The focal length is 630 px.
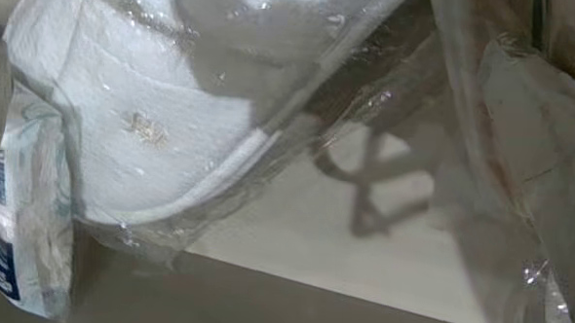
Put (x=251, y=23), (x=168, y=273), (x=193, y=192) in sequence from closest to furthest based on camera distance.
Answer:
1. (x=251, y=23)
2. (x=193, y=192)
3. (x=168, y=273)

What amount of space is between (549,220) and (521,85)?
0.022 metres

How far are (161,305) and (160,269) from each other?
0.023m

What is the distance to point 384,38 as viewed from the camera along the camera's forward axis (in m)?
0.210

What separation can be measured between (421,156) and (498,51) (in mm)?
122

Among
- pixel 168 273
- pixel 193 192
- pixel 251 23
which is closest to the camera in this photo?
pixel 251 23

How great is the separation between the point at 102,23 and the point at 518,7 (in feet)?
0.465

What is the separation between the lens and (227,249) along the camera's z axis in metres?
0.311

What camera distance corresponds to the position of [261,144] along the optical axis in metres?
0.226

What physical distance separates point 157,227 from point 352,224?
0.089m

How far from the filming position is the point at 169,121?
225mm

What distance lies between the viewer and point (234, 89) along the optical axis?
0.685 ft

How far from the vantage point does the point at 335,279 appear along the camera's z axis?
292 millimetres

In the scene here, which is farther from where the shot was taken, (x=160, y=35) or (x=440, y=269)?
(x=440, y=269)

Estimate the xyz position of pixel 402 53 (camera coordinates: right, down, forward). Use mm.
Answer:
(38, -37, 218)

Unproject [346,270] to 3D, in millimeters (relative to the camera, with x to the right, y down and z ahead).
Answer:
(24, 47, 286)

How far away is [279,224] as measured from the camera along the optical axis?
28.8cm

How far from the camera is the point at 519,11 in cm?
12.0

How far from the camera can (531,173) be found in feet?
0.350

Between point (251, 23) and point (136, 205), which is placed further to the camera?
point (136, 205)

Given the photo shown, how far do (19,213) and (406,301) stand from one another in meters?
0.167

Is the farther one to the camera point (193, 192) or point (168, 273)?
point (168, 273)

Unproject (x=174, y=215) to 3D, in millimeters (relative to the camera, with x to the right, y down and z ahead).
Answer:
(-49, 23, 267)
